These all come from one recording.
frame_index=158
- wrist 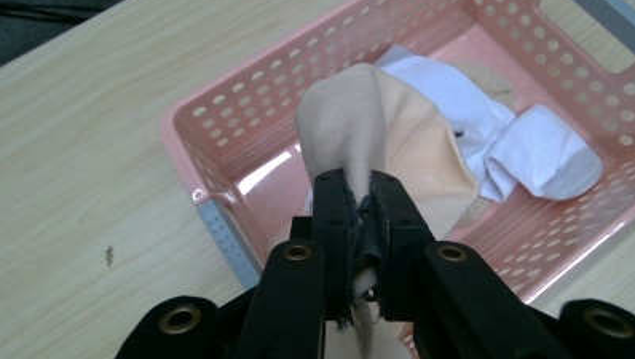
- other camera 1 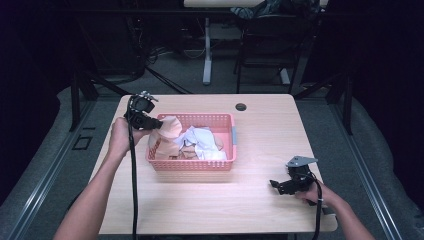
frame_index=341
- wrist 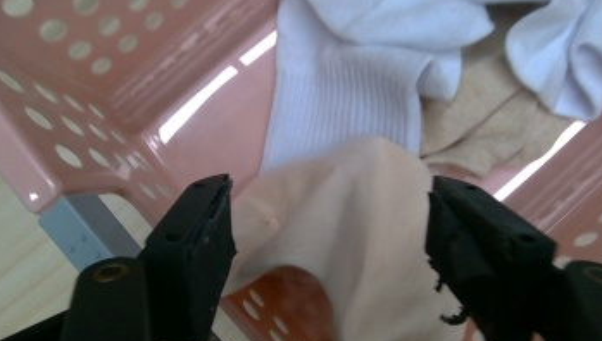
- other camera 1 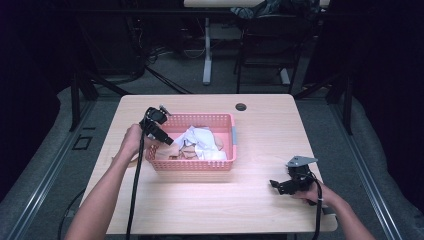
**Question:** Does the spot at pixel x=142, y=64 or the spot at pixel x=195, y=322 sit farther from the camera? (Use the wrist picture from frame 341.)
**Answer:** the spot at pixel x=142, y=64

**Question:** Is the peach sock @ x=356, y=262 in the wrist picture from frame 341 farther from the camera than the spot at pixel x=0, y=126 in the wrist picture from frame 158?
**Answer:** no

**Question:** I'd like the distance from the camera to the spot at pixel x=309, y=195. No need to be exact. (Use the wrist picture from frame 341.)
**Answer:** 142 millimeters

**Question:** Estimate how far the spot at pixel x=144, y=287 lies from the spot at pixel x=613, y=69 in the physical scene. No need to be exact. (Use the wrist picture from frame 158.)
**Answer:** 442 millimeters

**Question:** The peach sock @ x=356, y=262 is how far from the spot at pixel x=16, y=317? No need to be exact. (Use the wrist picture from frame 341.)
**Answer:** 169 millimeters

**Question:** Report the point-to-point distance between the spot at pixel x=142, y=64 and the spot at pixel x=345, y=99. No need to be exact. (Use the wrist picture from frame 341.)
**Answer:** 98 millimeters

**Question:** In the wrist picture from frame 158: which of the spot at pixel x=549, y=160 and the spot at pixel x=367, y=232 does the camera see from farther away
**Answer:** the spot at pixel x=549, y=160

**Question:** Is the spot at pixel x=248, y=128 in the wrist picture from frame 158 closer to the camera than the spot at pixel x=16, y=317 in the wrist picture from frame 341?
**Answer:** no

